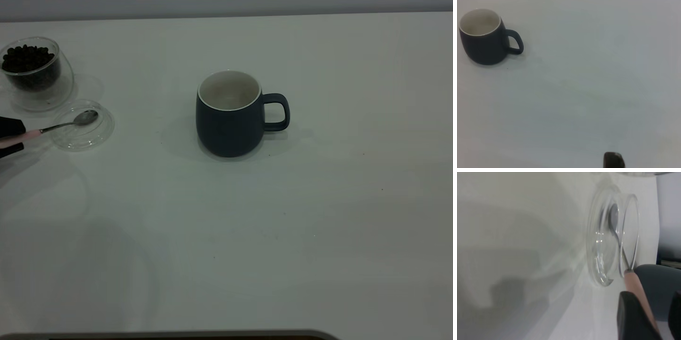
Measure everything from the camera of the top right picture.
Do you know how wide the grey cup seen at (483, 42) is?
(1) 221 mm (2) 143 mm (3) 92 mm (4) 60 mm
(3) 92 mm
